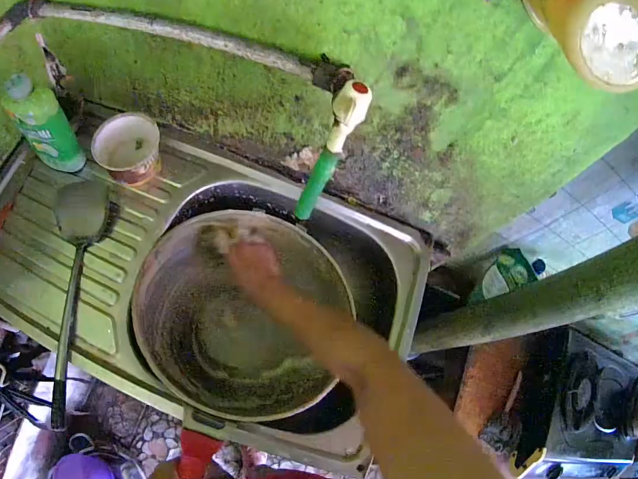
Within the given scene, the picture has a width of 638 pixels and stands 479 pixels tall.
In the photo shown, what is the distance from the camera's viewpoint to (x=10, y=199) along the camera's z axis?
431mm

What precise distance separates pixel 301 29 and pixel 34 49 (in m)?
0.47

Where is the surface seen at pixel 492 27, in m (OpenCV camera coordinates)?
(0.172, -0.190, 0.264)

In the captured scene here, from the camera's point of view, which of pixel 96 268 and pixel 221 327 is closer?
pixel 96 268

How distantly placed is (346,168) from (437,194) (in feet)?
0.47

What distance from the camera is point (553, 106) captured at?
0.31 m

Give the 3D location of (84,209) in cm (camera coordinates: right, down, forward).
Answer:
(-36.1, -4.8, 47.0)

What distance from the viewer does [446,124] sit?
1.283ft

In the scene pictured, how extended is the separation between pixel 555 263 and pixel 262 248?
2.020 ft

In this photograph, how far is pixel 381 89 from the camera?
1.245ft

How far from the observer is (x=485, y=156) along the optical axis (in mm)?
419

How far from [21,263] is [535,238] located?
935 mm

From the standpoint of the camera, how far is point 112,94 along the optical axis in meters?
0.51

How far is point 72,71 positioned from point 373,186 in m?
0.55

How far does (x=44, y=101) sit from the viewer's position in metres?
0.33

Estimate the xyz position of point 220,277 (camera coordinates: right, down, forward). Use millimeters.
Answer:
(-168, 65, 603)

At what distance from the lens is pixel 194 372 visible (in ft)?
1.61

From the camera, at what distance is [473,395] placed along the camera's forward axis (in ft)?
2.45

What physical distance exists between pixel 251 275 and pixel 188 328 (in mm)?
133
